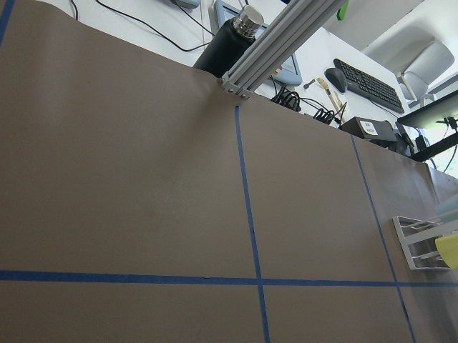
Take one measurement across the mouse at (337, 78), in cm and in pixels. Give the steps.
Actual size ≈ 9.6 cm
Edges: (328, 68), (346, 87)
Size in pixels = √((346 − 328)² + (87 − 68)²) = 26 px
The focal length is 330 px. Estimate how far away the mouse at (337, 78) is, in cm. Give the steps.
Depth = focal length × actual size ÷ size in pixels = 330 × 9.6 ÷ 26 = 121.8 cm
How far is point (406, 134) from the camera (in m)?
1.274
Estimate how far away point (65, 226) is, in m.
0.389
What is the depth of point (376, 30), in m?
2.249
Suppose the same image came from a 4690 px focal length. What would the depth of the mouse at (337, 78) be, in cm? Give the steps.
Depth = focal length × actual size ÷ size in pixels = 4690 × 9.6 ÷ 26 = 1731.7 cm
